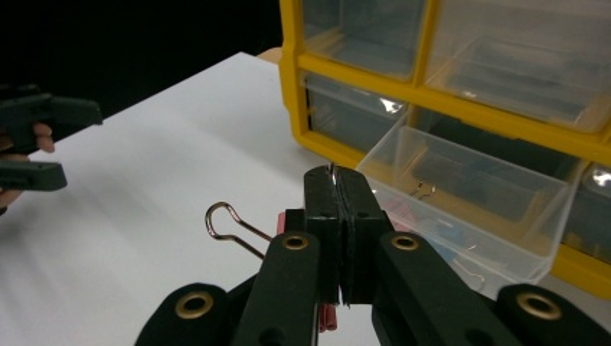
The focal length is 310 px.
**i need the depth for the spot at <499, 271>
Report lengths in inches. Answer in a sentence.**
Relative to the camera, the spot at <499, 271> sits at a depth of 6.4 inches.

**Using depth, how far is the spot at <124, 283> from the spot at <352, 196> (inches)? Answer in a sentence.**
The Euclidean distance from the spot at <124, 283> to the spot at <352, 196> measures 10.8 inches.

**Which is at a greater distance from the camera, the spot at <561, 254> or the spot at <352, 196>? Answer in a sentence.**
Between the spot at <561, 254> and the spot at <352, 196>, the more distant from the lens is the spot at <561, 254>.

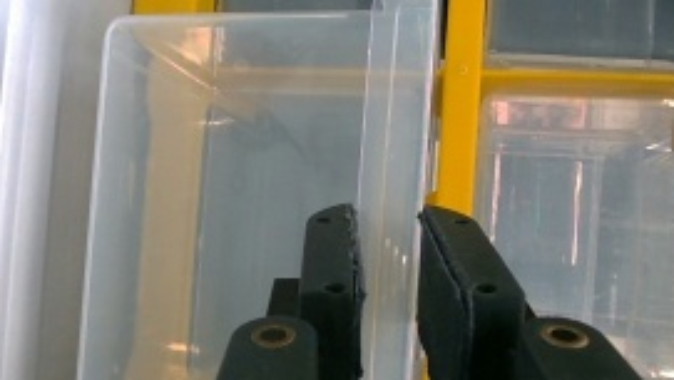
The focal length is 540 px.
**i need the depth for the spot at <93, 93>
Report lengths in inches. Answer in a sentence.**
Relative to the camera, the spot at <93, 93> sits at a depth of 6.7 inches.

**Using depth, how far is the spot at <26, 329> from the spot at <593, 48> (inches)? Answer in a sentence.**
The Euclidean distance from the spot at <26, 329> to the spot at <593, 48> measures 7.4 inches.

**Which is at a greater distance from the camera, the spot at <419, 28> or the spot at <650, 122>? Answer in a sentence.**
Between the spot at <419, 28> and the spot at <650, 122>, the more distant from the lens is the spot at <650, 122>.

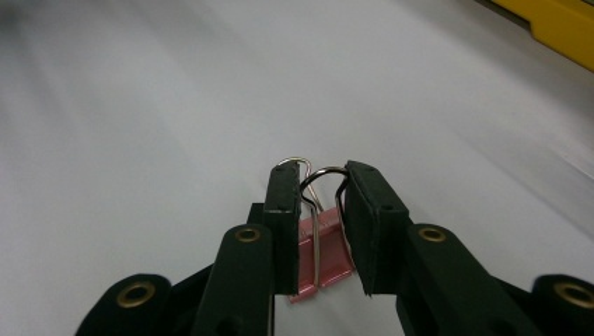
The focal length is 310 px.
**i need the depth for the pink binder clip at <334, 248>
Report lengths in inches. Answer in a sentence.**
Relative to the camera, the pink binder clip at <334, 248> sits at a depth of 4.1 inches.

**Using depth, how far is the pink binder clip at <334, 248> from the spot at <199, 80> (inches)? Answer in a sentence.**
The Euclidean distance from the pink binder clip at <334, 248> to the spot at <199, 80> measures 5.2 inches.

**Which is at a greater distance from the camera, the spot at <555, 287> or the spot at <48, 272>? Answer in a sentence.**
Between the spot at <555, 287> and the spot at <48, 272>, the more distant from the lens is the spot at <48, 272>.

